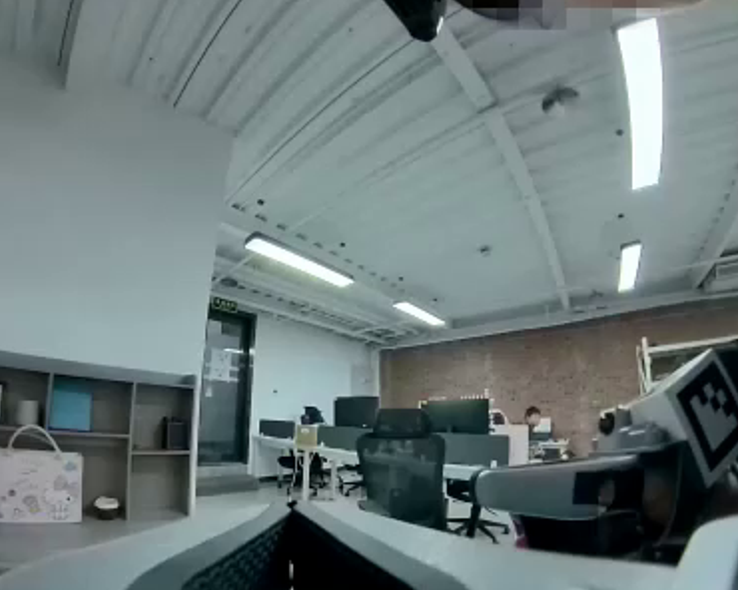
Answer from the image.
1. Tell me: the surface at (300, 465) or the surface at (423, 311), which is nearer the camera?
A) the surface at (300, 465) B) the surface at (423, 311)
A
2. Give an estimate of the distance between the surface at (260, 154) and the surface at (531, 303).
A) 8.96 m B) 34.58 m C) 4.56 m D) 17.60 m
C
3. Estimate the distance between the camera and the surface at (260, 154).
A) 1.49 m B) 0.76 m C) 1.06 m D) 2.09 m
D
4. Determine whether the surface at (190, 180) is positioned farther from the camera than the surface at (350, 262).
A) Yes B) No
B
